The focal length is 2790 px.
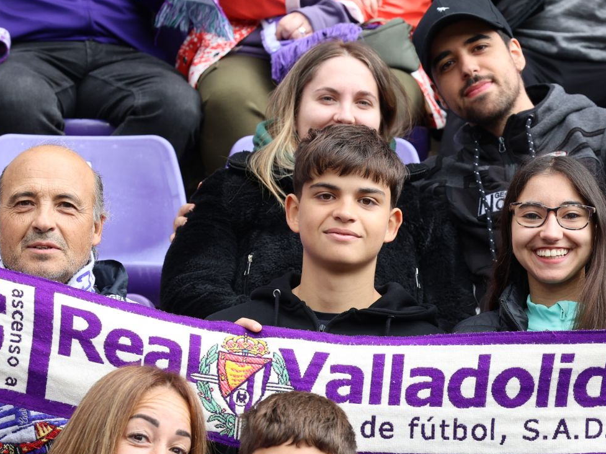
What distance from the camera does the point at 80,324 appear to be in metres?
6.40

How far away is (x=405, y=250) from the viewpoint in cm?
764

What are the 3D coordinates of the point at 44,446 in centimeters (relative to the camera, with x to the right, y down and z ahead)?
(-59, 50, 638)

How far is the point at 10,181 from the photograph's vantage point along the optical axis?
22.7ft

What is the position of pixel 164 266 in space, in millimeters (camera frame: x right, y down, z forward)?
(-381, 108, 7670)

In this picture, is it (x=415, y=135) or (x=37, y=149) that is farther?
(x=415, y=135)

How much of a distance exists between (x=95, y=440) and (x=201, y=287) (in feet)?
5.70

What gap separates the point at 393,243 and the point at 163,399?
198 centimetres

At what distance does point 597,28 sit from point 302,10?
1166 mm

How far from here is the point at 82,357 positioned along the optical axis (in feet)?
21.0

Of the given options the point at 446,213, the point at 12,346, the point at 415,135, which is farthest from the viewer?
the point at 415,135

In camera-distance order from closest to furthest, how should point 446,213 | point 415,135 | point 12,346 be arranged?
point 12,346 → point 446,213 → point 415,135

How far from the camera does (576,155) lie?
7.86m

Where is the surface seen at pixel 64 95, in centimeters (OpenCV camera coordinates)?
(-84, -47, 981)

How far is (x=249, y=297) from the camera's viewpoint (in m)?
7.10

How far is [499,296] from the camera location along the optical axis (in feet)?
22.8

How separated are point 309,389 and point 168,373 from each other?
65cm

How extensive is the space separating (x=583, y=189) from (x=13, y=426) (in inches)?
58.2

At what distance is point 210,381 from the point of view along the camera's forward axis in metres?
6.39

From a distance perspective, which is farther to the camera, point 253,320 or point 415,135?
point 415,135

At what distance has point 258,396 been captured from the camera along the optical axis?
6.36 m

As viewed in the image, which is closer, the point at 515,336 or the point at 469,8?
the point at 515,336

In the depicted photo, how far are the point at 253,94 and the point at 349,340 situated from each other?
10.8 feet
